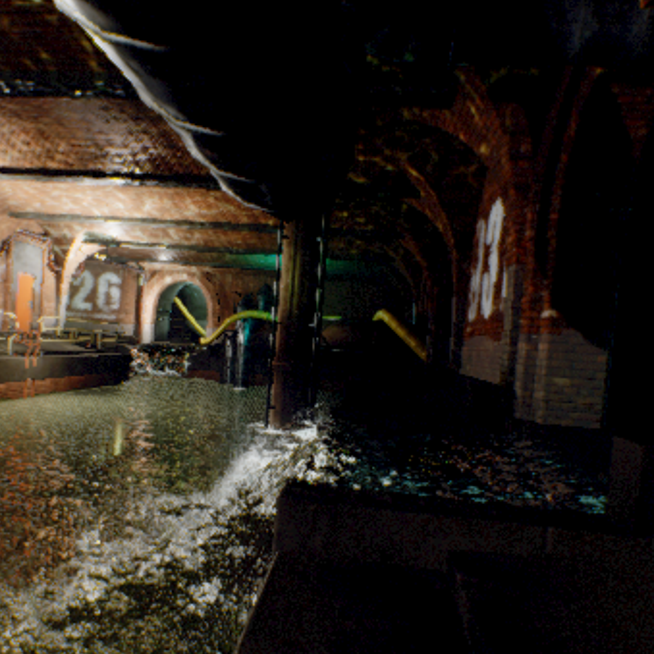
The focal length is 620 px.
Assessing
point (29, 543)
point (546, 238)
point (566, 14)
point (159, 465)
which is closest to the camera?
point (566, 14)

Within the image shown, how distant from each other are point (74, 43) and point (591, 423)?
7.63 meters

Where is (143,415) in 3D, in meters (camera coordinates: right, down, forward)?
(-9.63, 4.71, 31.17)

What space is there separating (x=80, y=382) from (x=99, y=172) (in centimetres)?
1065

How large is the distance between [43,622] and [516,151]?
1276 cm

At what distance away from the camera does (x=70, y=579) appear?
1472 centimetres

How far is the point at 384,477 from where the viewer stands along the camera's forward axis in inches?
252

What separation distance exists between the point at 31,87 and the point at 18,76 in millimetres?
222

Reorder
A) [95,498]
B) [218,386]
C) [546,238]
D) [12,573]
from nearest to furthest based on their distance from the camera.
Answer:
[546,238]
[12,573]
[95,498]
[218,386]

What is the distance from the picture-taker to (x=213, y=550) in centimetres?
1761

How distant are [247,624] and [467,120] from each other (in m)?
7.43

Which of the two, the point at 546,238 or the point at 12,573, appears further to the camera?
the point at 12,573

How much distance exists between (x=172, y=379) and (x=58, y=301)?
852 cm

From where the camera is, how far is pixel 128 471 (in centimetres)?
2455

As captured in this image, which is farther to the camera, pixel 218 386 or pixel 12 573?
pixel 218 386

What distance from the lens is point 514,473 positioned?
6.37 m

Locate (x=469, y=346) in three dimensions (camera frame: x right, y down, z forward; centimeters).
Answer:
(263, 42, 1187)

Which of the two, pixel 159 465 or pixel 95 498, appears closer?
pixel 95 498

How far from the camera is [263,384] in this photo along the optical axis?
1208 inches

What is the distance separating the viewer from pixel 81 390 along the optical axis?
21.3m

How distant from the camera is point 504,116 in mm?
7464

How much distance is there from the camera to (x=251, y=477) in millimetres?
27624

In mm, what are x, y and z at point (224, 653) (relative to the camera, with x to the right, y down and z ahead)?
(-2032, 6391, 11514)
